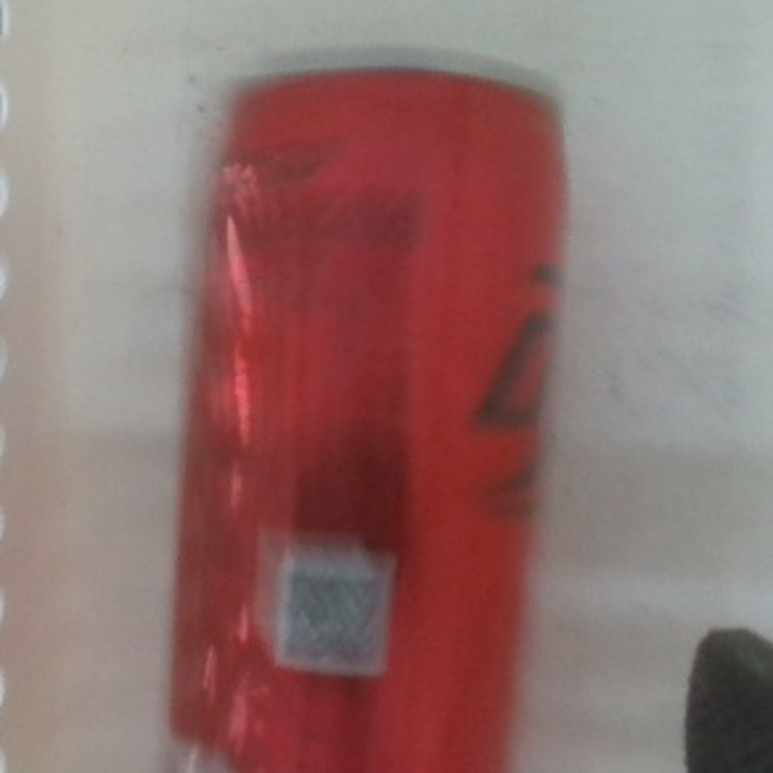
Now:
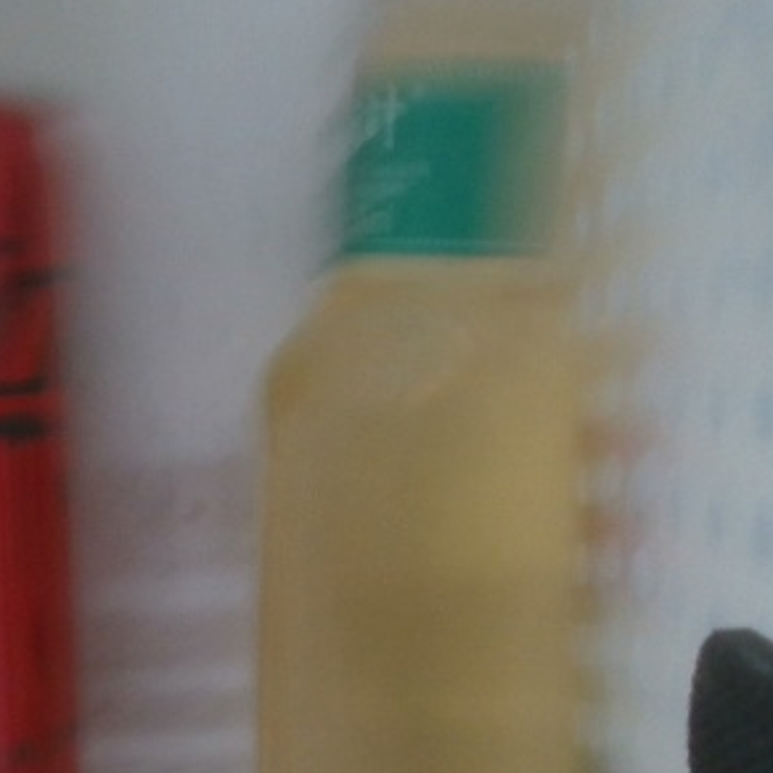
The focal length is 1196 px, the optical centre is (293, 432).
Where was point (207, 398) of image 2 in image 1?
hidden
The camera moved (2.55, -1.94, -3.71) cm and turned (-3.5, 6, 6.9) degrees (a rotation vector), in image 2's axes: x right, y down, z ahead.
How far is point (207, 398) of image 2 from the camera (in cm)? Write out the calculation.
Match in image 1: hidden, so can't triangulate
Estimated depth: about 24.6 cm
